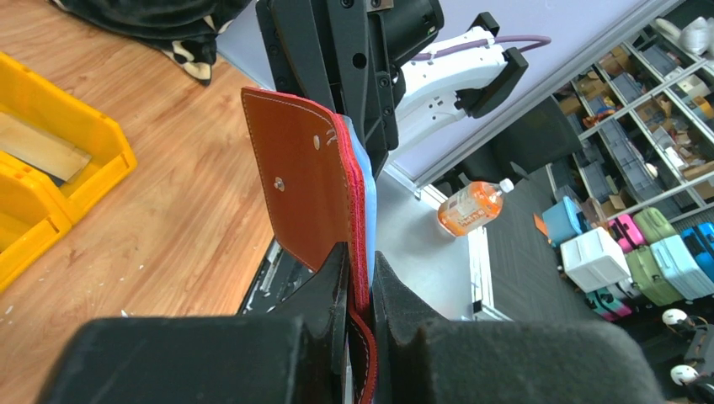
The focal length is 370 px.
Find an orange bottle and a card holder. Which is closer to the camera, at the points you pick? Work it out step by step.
Orange bottle: at (469, 209), depth ≈ 91.1 cm
Card holder: at (308, 164), depth ≈ 15.5 cm
Compare the depths: 15.5 < 91.1
Answer: card holder
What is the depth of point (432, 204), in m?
1.00
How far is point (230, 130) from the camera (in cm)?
67.7
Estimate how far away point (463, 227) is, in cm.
94.7
